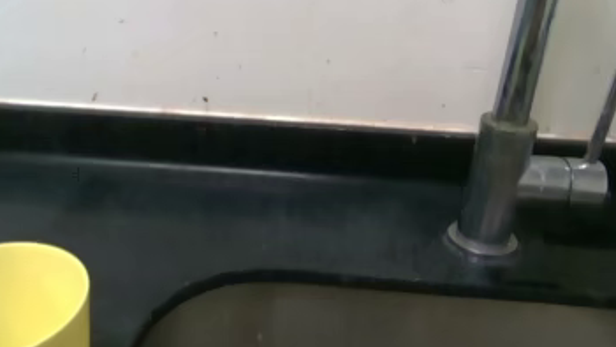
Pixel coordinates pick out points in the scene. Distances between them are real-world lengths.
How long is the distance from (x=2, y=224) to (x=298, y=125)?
9.48 inches

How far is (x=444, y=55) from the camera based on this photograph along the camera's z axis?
46.9 cm

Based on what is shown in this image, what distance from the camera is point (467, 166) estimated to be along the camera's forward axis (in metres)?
0.490

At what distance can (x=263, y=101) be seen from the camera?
1.596 ft

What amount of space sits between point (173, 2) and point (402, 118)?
0.210 meters

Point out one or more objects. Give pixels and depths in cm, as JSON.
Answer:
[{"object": "faucet", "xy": [523, 78], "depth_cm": 37.0}]

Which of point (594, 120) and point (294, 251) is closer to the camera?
point (294, 251)

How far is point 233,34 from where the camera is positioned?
46.3 cm

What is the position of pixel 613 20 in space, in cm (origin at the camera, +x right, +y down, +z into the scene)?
(23.5, -11.9, 46.4)

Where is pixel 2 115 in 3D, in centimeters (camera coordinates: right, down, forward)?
(-26.6, -5.1, 48.0)

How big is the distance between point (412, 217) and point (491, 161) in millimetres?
88

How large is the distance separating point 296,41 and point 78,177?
0.704ft

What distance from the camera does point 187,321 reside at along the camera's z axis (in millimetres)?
345

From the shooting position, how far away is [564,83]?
0.485 metres

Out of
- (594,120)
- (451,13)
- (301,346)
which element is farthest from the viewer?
(594,120)

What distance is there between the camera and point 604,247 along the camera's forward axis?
43.4cm

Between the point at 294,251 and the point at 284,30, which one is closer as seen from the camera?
the point at 294,251

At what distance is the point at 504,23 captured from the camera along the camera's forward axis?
1.503 ft
